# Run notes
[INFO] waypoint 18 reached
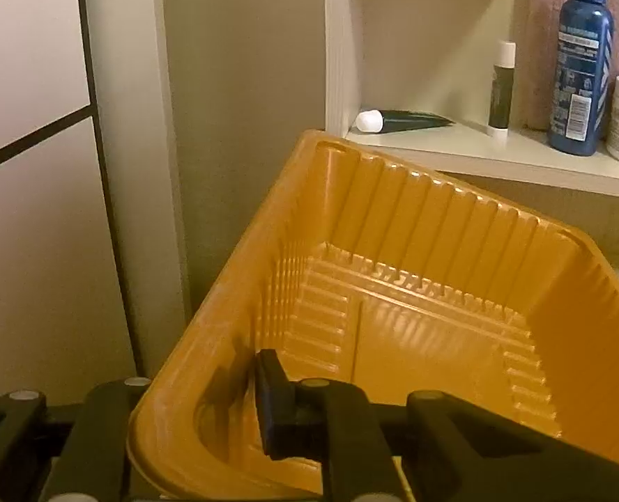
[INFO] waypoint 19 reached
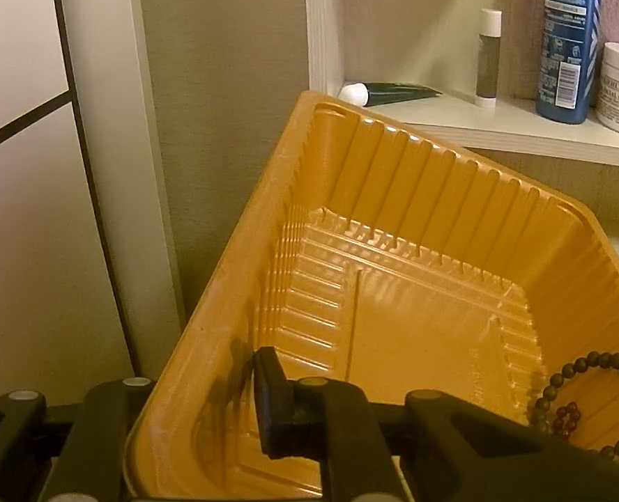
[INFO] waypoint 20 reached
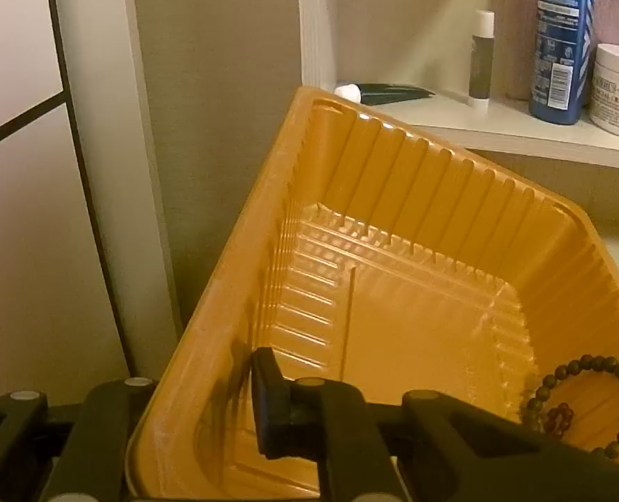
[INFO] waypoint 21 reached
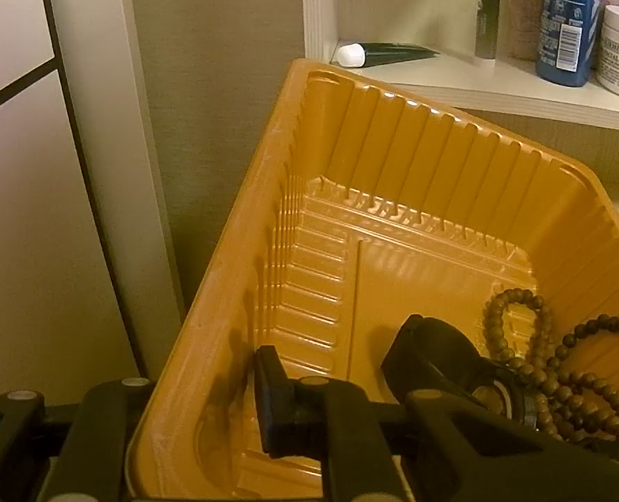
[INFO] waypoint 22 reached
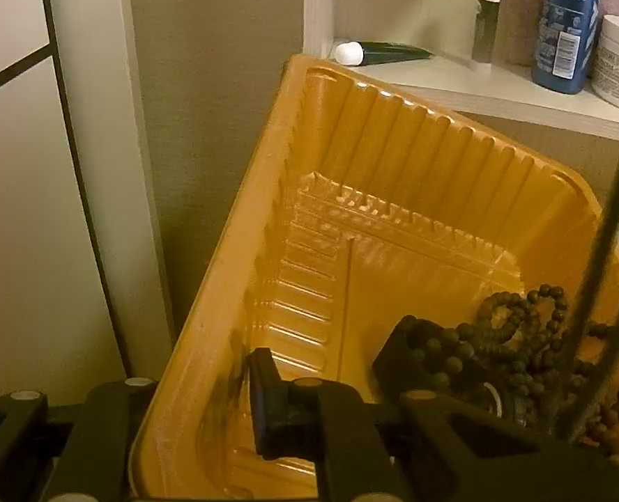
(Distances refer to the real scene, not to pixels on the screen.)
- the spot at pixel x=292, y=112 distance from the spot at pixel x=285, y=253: 7.3 centimetres
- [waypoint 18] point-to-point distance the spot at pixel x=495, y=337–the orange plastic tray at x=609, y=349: 7.9 centimetres
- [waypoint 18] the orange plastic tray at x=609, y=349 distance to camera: 23.3 centimetres
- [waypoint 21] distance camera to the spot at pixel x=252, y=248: 14.7 centimetres
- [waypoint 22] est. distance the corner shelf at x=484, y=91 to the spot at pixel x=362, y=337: 18.9 centimetres
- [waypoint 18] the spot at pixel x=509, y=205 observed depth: 31.5 centimetres
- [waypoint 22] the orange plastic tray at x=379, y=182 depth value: 32.1 centimetres
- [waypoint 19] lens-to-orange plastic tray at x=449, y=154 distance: 31.0 centimetres
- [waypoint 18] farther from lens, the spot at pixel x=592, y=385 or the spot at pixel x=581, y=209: the spot at pixel x=581, y=209
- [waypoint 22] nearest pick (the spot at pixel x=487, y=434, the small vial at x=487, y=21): the spot at pixel x=487, y=434
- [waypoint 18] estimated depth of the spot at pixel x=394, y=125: 36.1 centimetres
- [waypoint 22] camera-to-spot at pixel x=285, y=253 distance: 25.6 centimetres
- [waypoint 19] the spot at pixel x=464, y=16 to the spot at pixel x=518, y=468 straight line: 37.6 centimetres
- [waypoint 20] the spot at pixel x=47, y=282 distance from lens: 40.1 centimetres
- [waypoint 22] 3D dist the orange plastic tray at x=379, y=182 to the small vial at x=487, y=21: 14.3 centimetres
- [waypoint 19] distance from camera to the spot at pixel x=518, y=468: 6.9 centimetres
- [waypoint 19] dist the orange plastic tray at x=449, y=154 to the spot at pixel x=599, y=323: 13.7 centimetres
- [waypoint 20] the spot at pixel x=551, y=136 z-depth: 32.1 centimetres
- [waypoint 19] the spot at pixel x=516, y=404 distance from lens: 24.1 centimetres
